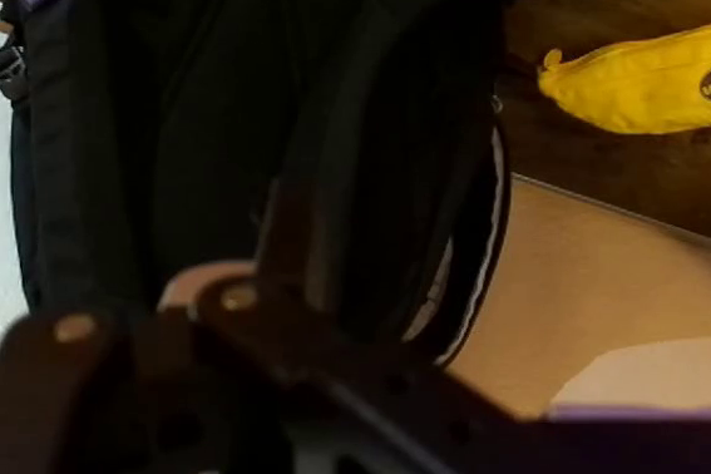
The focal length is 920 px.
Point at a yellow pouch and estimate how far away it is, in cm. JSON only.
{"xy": [668, 84], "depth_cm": 71.7}
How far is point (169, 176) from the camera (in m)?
0.62
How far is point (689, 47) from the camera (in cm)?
71.7
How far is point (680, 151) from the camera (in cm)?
81.7
